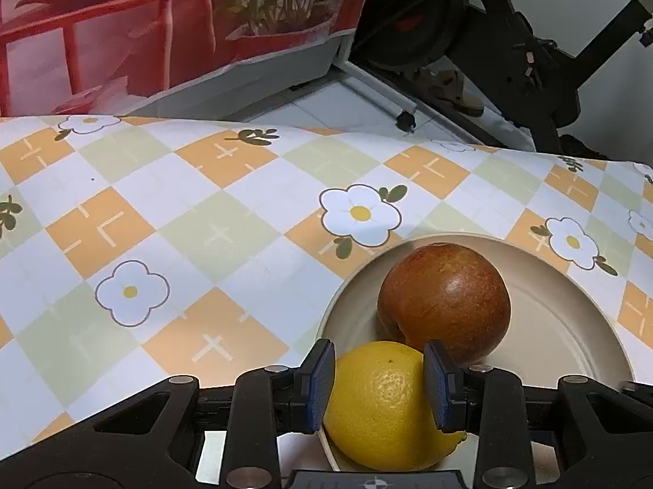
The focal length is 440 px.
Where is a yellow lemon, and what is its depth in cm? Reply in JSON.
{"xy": [380, 423], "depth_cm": 15.1}
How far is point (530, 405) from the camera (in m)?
0.097
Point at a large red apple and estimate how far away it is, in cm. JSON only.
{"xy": [445, 291], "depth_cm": 19.3}
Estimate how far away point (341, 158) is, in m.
0.327
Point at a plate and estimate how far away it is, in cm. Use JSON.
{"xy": [558, 333], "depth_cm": 26.4}
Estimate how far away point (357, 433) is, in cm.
15.3
